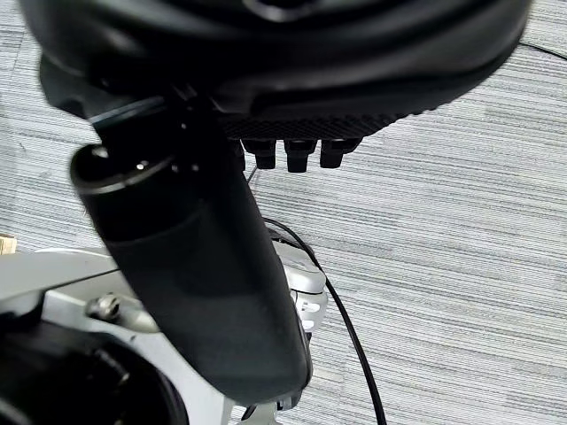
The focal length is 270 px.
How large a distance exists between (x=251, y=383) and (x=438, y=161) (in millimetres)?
688

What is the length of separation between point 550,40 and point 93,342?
3.229 feet

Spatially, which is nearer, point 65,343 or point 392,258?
point 65,343

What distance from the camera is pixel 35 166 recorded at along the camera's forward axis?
74.9 centimetres

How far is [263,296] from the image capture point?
2.77 inches

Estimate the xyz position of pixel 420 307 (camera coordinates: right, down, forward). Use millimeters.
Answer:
(322, 202, 625)

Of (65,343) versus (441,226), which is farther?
(441,226)

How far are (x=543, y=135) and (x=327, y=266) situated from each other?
57.3 centimetres

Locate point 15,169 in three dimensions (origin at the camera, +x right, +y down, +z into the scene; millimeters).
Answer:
(-753, -145, 754)

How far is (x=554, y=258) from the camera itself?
598mm

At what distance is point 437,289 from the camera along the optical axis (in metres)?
0.62

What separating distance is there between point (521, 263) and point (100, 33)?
0.81 meters

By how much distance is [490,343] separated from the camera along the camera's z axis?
61.4 centimetres

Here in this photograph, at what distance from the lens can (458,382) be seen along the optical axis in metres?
0.62

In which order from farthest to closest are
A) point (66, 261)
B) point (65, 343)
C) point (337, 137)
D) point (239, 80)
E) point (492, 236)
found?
point (492, 236) > point (66, 261) > point (65, 343) > point (337, 137) > point (239, 80)

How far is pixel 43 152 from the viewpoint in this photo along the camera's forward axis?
2.461ft

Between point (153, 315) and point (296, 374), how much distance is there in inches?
2.13

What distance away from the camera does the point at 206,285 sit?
0.06m

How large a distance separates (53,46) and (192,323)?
0.06 m

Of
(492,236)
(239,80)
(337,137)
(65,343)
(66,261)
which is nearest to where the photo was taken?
(239,80)

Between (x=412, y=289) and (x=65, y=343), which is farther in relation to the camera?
(x=412, y=289)

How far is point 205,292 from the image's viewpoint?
6.3 centimetres

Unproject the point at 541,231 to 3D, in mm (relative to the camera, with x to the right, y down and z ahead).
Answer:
(585, 24, 601)
